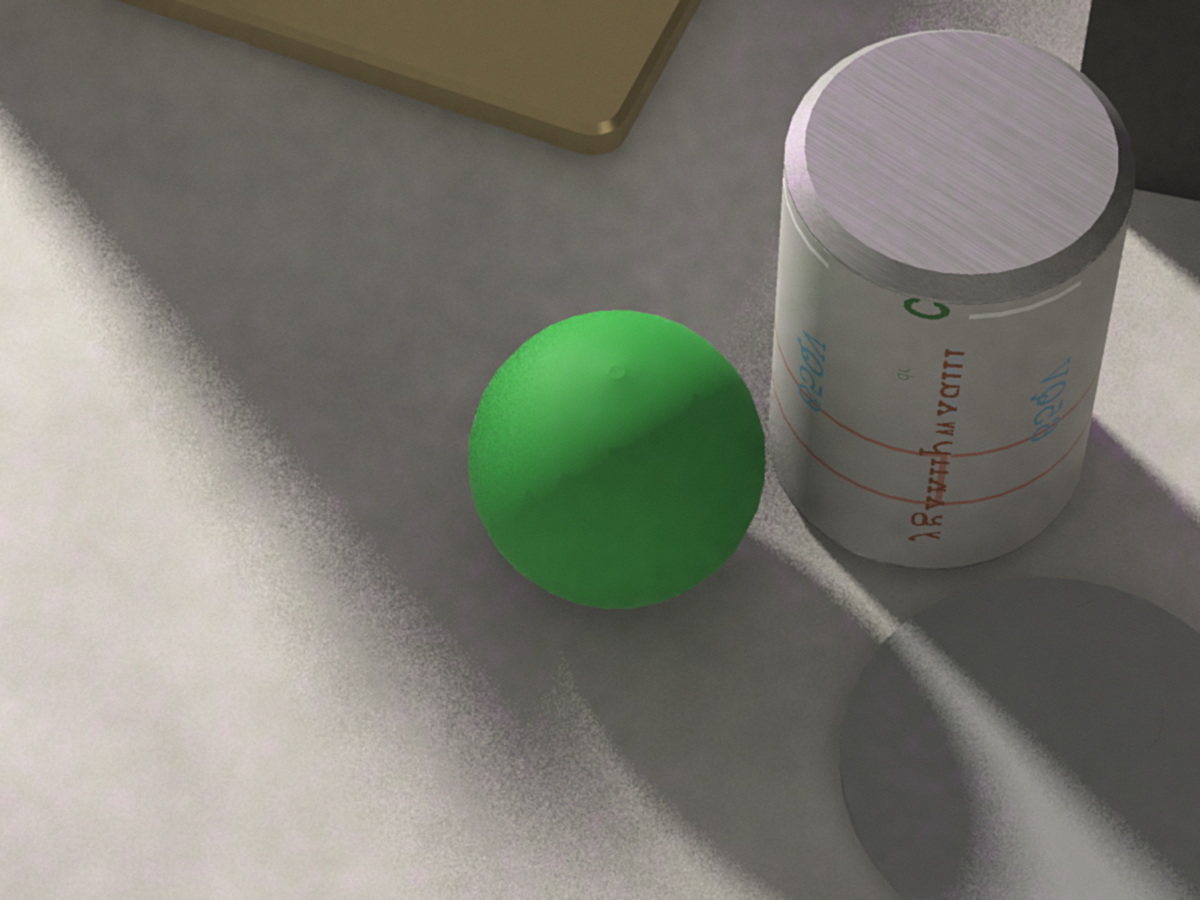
- Is the distance from the camera to the ball seen at x=617, y=459 greater than the distance to pixel x=300, y=47?
- no
- How far is the can seen at x=944, y=294 from where the picture was taken? Give it in centimetres.
- roughly 73.0 cm
- How far does the camera sit from pixel x=634, y=349? Give it in centimetres.
- roughly 77.4 cm
- What's the distance to pixel x=296, y=882 from the camera position? Give it in centimetres.
- roughly 77.4 cm
- How far is pixel x=1097, y=160 from me, looking through this camera? Give it in centimetres.
- roughly 74.6 cm
